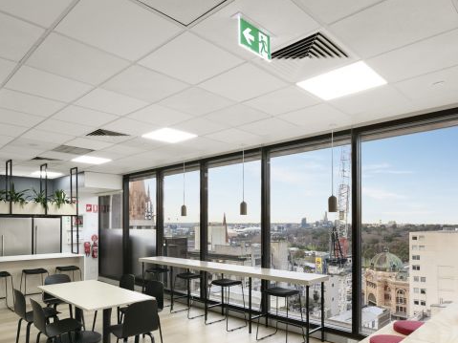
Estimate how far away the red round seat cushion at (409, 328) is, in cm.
261.8
